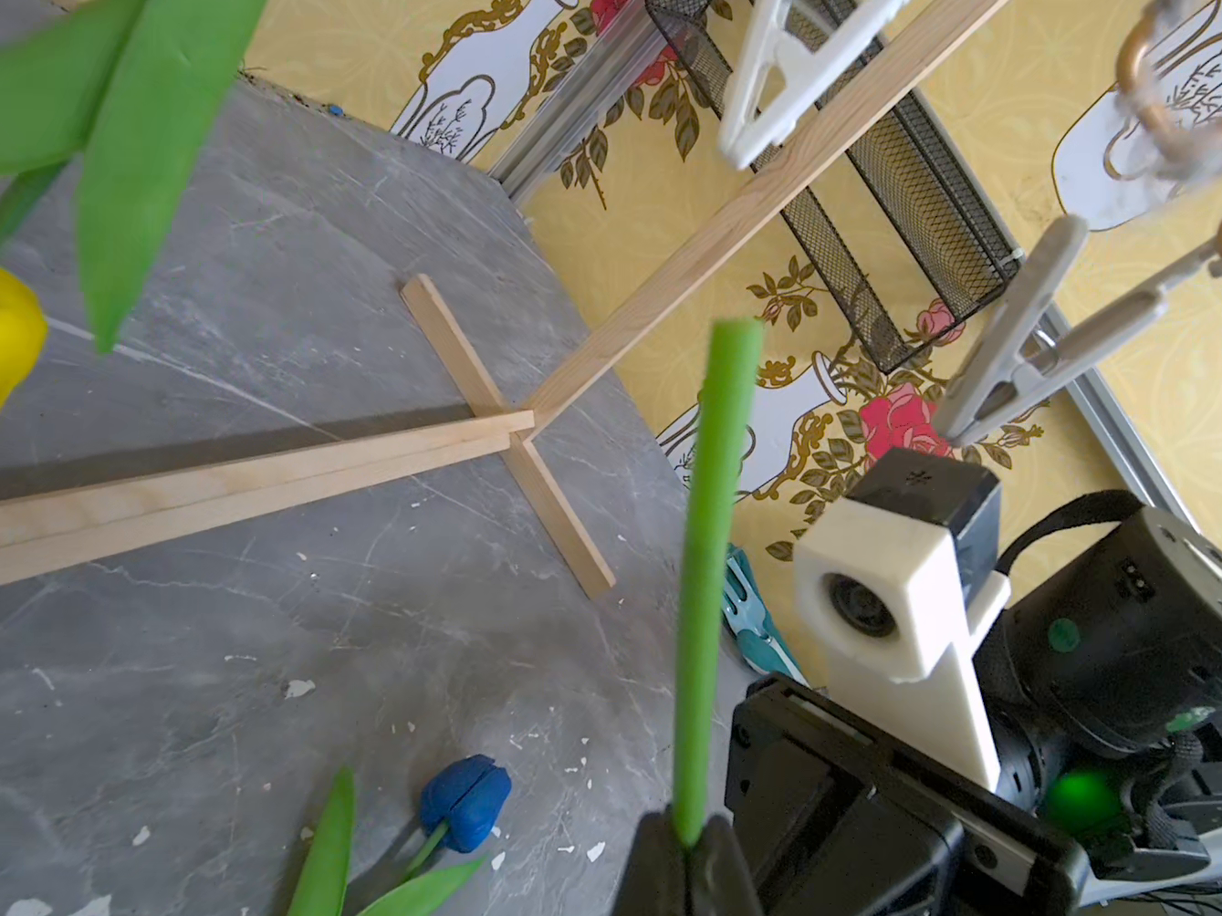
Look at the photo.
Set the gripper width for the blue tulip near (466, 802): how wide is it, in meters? 0.037 meters.
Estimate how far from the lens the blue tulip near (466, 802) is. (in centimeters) 28.4 centimeters.
